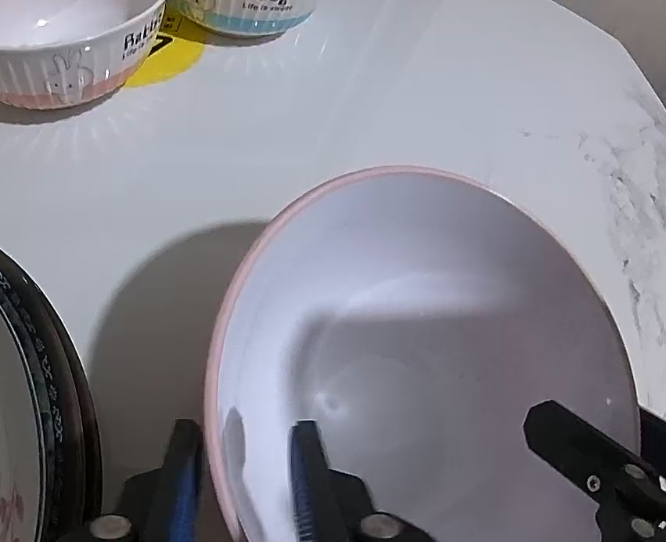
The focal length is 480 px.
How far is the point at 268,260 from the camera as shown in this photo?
13.0 centimetres

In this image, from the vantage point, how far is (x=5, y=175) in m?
0.186

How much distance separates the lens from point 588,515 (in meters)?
0.135

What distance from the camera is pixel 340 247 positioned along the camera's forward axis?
159 millimetres

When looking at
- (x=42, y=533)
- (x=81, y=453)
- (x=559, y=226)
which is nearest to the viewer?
(x=42, y=533)

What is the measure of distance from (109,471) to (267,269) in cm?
9.7

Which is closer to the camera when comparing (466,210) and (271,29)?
(466,210)

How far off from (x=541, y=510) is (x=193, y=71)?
0.275 meters

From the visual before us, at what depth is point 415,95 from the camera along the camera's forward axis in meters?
0.312

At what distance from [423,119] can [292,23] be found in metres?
0.102

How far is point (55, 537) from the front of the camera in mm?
105

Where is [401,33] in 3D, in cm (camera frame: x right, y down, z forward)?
(6.1, -19.0, 35.2)

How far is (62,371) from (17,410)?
0.79 inches

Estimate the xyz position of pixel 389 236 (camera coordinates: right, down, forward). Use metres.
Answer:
(0.020, -0.012, 0.167)

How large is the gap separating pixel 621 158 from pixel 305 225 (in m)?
0.411

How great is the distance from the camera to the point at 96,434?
0.456 feet

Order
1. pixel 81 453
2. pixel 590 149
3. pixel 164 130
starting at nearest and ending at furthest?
1. pixel 81 453
2. pixel 164 130
3. pixel 590 149

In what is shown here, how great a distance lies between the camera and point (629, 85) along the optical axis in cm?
53.8

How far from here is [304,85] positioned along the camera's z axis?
27.8cm

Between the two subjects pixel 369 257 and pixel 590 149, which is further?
pixel 590 149

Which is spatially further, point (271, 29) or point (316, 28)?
point (316, 28)

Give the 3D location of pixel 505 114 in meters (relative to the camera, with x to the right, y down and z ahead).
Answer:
(0.138, -0.122, 0.347)

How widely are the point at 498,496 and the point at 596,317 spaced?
0.075m
